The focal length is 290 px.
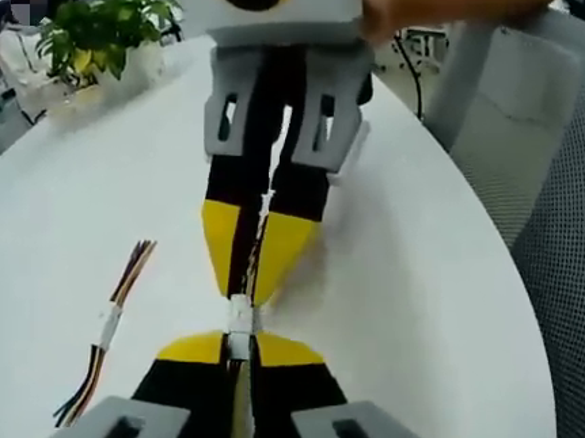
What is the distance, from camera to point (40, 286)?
0.181 metres

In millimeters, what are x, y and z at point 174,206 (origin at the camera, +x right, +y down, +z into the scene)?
(-105, -10, 241)

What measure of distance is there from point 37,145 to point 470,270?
35.66 inches

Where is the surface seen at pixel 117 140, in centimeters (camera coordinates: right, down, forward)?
(-28.1, -12.7, 39.0)

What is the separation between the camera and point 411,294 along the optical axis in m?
0.155

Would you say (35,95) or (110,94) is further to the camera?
(35,95)

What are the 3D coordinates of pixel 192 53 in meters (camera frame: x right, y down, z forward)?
(-0.363, -0.632, 0.912)

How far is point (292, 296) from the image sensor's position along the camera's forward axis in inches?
6.55

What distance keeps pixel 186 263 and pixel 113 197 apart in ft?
0.497

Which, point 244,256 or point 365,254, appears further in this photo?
point 365,254

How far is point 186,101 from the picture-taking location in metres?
0.459

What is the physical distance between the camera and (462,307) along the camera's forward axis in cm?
14.2

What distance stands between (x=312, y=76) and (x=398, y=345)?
0.141m

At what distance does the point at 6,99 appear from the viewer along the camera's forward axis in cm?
255.3

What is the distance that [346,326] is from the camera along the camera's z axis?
0.148 metres

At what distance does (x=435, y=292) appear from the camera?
0.153 m

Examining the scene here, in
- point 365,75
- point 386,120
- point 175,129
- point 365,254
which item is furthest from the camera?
point 175,129

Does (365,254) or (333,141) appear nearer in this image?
(333,141)

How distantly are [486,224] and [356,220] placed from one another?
0.105 meters

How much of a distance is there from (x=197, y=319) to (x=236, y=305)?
43 mm

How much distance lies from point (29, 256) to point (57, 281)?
0.274ft

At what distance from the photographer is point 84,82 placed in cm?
50.8

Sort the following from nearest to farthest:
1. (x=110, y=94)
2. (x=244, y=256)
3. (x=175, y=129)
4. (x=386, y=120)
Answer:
(x=244, y=256)
(x=386, y=120)
(x=175, y=129)
(x=110, y=94)
